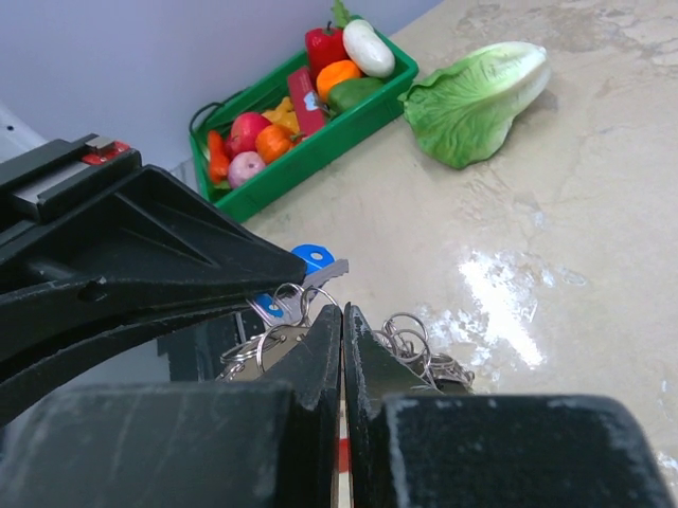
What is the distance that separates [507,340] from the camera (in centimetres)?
40.2

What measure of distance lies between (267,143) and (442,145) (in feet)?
0.859

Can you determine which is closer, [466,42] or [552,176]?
[552,176]

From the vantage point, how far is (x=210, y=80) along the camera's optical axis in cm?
73.7

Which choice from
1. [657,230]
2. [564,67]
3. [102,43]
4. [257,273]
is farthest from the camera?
[102,43]

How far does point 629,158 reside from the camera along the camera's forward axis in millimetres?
441

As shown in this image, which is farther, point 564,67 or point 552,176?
point 564,67

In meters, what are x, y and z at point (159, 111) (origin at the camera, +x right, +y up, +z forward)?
(-0.339, 0.269, 0.746)

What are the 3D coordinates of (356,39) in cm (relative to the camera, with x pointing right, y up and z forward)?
(1.4, 33.5, 62.8)

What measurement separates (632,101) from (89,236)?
0.560 meters

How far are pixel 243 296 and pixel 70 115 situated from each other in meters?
0.733

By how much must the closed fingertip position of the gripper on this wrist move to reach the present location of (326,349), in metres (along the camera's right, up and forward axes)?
(-0.003, -0.003, -0.052)

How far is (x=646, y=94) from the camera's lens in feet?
1.543

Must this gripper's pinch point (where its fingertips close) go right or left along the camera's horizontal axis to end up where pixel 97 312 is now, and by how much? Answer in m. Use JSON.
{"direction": "left", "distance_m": 0.082}

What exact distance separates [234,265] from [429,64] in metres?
0.619

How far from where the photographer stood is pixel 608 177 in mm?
440

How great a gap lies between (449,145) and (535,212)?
0.130 metres

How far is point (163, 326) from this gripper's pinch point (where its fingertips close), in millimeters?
69

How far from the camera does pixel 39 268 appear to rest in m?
0.129

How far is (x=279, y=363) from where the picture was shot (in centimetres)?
8.9

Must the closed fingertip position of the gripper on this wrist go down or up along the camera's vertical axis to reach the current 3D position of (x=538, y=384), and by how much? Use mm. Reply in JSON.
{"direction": "down", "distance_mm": 94}

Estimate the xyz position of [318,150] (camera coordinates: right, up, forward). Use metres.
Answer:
(-0.043, 0.161, 0.613)

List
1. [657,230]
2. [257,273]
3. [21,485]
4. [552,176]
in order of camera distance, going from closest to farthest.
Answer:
[21,485] → [257,273] → [657,230] → [552,176]

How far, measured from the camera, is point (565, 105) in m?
0.511

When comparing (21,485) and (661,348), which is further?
(661,348)

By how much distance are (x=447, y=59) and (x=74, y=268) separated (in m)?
0.652

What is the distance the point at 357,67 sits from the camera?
65.3cm
